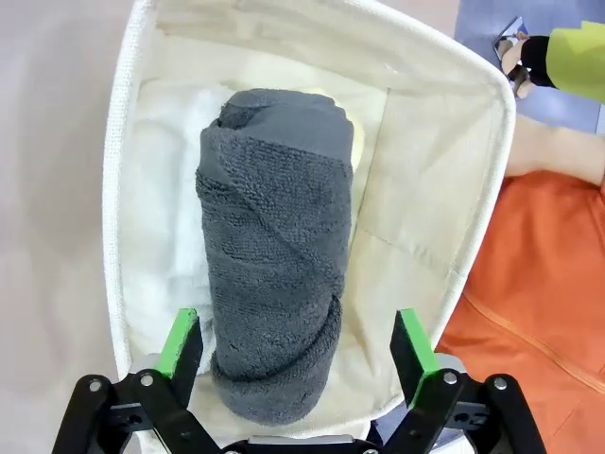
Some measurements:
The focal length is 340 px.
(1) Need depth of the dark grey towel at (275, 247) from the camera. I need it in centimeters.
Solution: 15.4 cm
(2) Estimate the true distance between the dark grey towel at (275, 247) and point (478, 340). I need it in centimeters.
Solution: 40.3 cm
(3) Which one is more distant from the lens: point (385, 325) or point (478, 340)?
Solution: point (478, 340)
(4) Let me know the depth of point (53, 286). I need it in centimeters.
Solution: 24.4 cm
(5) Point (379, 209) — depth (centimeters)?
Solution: 30.4 cm
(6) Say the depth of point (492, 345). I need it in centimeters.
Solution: 40.8 cm
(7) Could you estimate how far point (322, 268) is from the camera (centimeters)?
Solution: 16.3 cm
